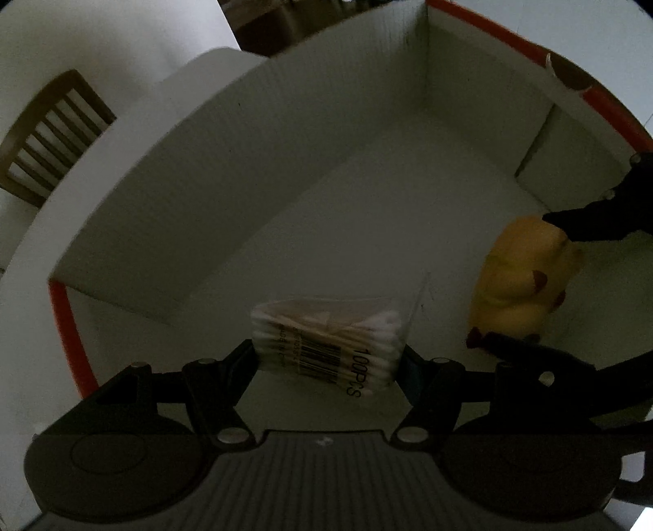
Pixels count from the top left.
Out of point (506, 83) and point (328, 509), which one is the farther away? point (506, 83)
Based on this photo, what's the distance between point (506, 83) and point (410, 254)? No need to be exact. 12cm
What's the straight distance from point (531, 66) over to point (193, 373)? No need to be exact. 21cm
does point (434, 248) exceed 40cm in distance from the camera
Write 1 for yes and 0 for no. 0
